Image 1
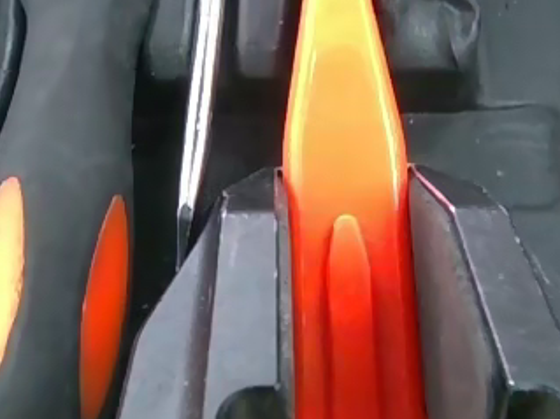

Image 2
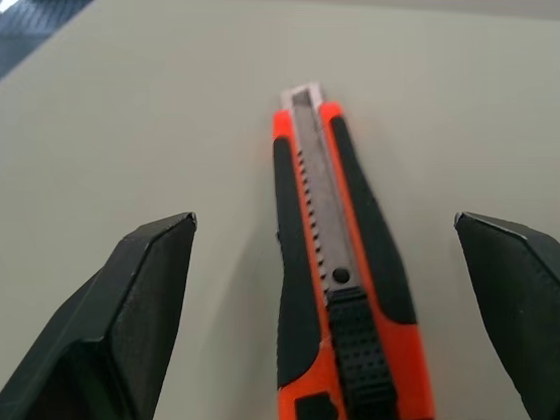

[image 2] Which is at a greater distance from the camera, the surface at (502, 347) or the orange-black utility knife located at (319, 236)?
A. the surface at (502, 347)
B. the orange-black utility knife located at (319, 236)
B
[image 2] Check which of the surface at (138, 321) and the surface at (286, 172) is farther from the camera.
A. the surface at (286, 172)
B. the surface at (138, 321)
A
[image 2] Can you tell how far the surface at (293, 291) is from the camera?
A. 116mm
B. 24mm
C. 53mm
A
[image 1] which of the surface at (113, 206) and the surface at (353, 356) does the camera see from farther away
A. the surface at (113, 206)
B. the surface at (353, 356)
A
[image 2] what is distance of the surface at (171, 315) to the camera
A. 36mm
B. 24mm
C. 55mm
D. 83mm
D
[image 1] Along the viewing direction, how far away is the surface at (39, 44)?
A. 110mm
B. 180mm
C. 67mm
A
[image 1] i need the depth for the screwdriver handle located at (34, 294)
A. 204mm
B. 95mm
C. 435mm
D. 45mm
B
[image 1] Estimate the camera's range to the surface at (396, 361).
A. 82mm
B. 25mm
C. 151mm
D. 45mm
A
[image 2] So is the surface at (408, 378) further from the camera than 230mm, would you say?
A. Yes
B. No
B
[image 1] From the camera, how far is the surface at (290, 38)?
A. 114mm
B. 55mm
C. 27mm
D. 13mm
A
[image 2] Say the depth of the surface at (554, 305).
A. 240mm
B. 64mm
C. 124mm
B
